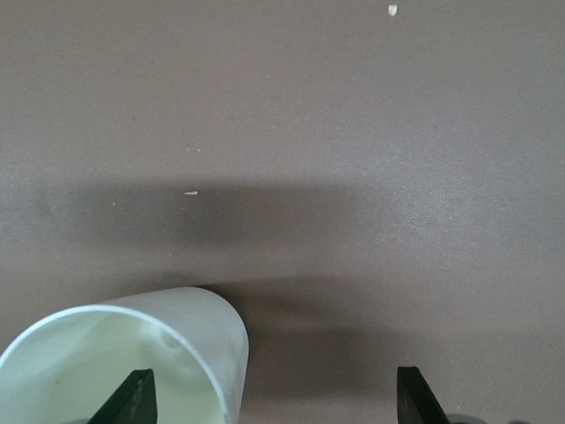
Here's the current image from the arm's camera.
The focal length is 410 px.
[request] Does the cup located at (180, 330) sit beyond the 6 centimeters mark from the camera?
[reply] Yep
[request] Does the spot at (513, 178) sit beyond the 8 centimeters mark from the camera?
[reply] Yep
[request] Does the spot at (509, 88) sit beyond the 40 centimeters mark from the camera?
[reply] Nope
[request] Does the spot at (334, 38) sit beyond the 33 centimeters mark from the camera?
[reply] Nope
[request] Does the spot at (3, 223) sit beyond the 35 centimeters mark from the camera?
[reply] Nope
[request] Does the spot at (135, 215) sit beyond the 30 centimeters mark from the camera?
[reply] Nope
